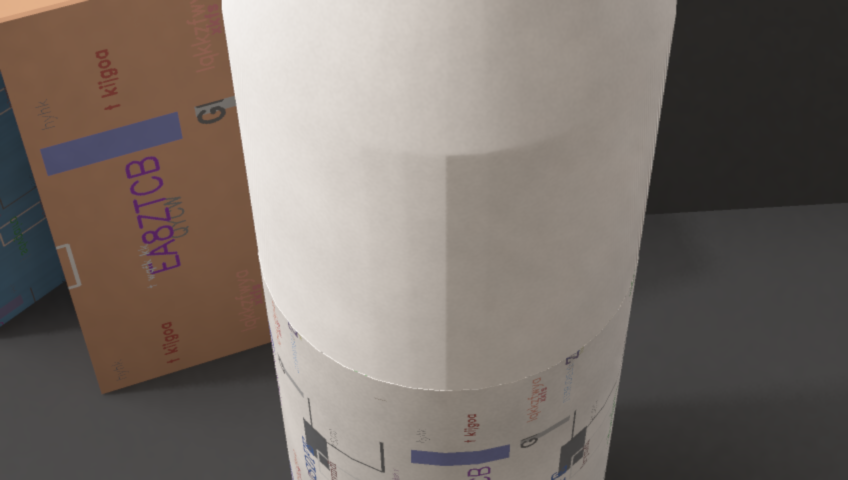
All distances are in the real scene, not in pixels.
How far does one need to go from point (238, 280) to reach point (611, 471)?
132 millimetres

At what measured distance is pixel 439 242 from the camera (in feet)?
1.007

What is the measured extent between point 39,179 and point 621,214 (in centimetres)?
18.7

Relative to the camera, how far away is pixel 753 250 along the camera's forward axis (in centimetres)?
56.5

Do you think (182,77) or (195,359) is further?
(195,359)

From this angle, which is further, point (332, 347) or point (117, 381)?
point (117, 381)

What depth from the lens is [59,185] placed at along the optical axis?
0.449 m

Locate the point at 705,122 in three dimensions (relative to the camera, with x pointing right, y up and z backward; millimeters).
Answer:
(94, 39, -538)

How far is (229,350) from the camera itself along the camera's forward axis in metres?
0.538

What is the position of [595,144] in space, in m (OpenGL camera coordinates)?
(0.032, 0.018, -0.298)

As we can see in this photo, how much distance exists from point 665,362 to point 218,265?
152 millimetres

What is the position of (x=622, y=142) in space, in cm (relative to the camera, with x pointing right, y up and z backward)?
(3.8, 1.8, -30.6)

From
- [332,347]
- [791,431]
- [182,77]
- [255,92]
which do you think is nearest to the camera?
[255,92]

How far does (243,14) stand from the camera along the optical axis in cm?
30.1

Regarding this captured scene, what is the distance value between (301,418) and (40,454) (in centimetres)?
15.9

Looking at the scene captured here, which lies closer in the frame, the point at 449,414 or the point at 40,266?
the point at 449,414

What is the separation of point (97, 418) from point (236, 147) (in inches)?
4.62

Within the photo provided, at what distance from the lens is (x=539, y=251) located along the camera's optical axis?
315 mm

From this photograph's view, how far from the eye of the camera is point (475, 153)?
0.287 meters

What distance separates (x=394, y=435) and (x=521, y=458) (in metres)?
0.032

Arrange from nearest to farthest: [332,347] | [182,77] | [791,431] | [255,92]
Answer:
[255,92] < [332,347] < [182,77] < [791,431]

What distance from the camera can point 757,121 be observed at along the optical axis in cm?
54.0

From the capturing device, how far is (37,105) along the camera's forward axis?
0.424 meters
